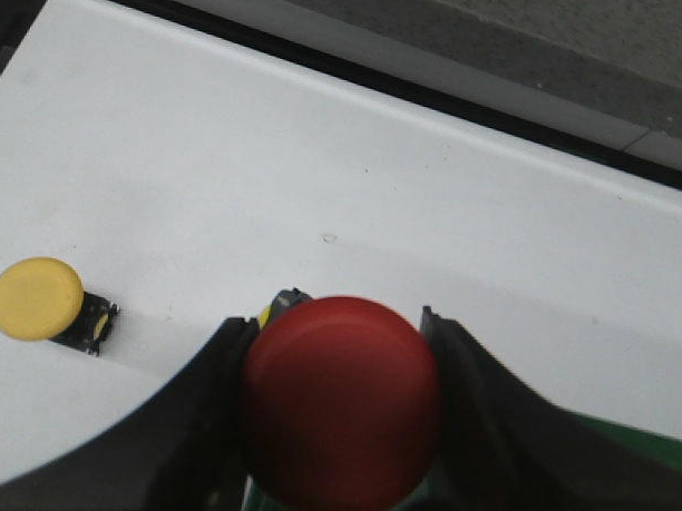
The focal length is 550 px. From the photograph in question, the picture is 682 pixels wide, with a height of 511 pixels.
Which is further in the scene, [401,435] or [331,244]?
[331,244]

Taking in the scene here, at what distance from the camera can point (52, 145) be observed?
0.335m

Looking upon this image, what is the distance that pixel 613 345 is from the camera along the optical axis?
0.355m

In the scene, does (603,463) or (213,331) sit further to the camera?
(213,331)

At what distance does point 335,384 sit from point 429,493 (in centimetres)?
3.4

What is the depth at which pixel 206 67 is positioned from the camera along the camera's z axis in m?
0.366

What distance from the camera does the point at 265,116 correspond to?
363mm

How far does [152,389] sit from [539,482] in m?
0.273

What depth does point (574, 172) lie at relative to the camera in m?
0.388

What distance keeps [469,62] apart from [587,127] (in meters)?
0.104

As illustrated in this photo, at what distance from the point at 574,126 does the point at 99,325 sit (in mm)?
324

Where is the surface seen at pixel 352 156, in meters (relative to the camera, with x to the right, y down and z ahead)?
(0.008, -0.067, 0.365)

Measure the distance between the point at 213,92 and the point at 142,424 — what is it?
0.318m

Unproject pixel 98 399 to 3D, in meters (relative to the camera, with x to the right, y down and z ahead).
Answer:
(-0.131, 0.077, 0.300)

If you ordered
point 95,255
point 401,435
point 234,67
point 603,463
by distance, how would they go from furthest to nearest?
point 234,67 → point 95,255 → point 401,435 → point 603,463

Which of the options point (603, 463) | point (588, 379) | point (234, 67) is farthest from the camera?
point (234, 67)

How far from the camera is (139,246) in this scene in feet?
1.071

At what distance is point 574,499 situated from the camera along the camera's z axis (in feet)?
0.204

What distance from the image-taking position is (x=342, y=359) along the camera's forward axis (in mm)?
103

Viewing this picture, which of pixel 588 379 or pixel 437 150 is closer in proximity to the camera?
pixel 588 379

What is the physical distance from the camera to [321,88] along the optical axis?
0.376 m

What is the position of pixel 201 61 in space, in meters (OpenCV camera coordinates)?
(-0.095, -0.132, 0.367)

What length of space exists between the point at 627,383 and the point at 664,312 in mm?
58
